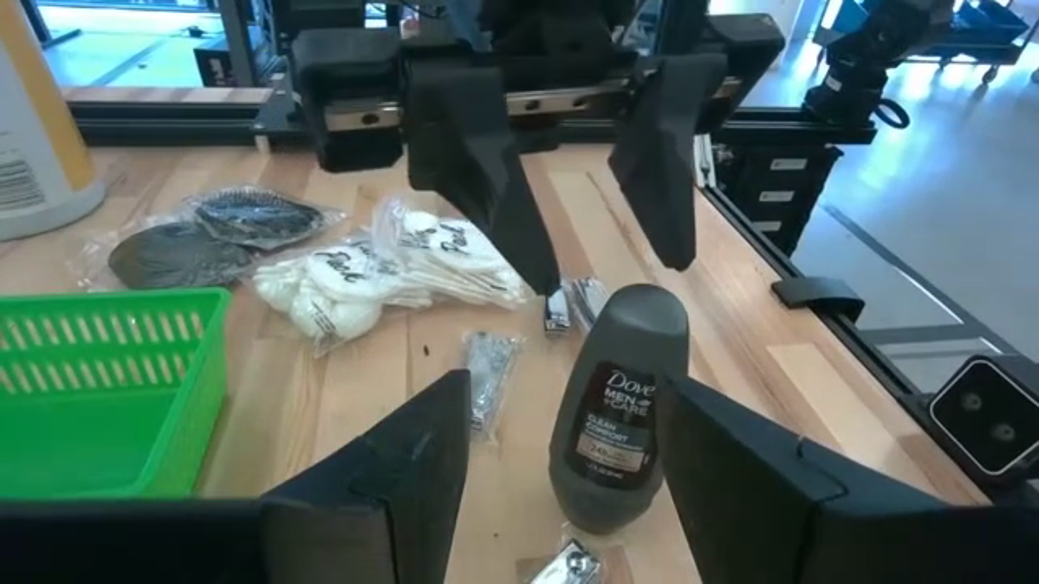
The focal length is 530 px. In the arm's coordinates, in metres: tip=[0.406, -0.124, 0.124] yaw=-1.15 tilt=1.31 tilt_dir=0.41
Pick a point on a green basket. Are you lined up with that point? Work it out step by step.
Green basket: pixel (114, 370)
Spot straight below the gripper: below the picture
Gap right in the picture ≈ -0.209 m
Gap up in the picture ≈ 0.113 m
Picture right, in the arm's axes = (cos(yaw), sin(yaw)) = (cos(-1.15), sin(-1.15)) = (0.408, -0.913)
Picture up, in the arm's axes = (-sin(yaw), cos(yaw)) = (0.913, 0.408)
Move = gap right · picture right + gap up · picture up = -0.209 · (0.408, -0.913) + 0.113 · (0.913, 0.408) = (0.018, 0.237) m
Goal = tip + move = (0.406, -0.124) + (0.018, 0.237) = (0.424, 0.113) m
Distance to move = √(0.018² + 0.237²) = 0.238 m
Lined up (within 0.02 m)? 0.238 ≥ 0.02, so no
